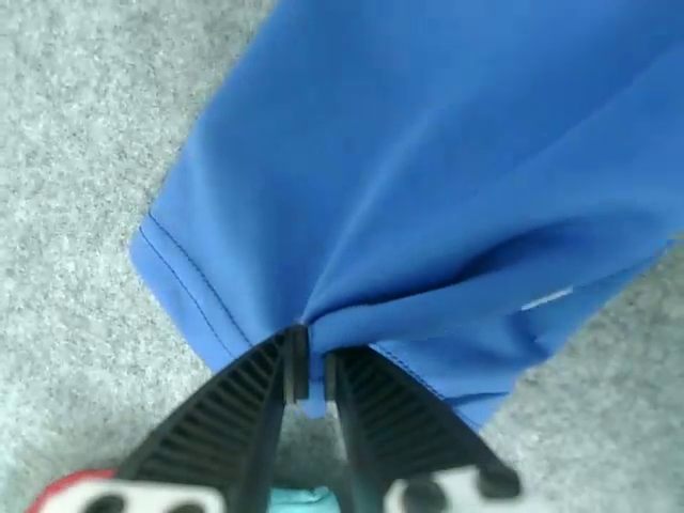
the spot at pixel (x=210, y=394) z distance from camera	101 millimetres
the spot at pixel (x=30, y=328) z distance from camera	205 millimetres
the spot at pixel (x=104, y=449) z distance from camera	215 millimetres
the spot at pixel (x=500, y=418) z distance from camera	182 millimetres
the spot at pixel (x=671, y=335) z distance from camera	164 millimetres
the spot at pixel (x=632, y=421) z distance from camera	174 millimetres
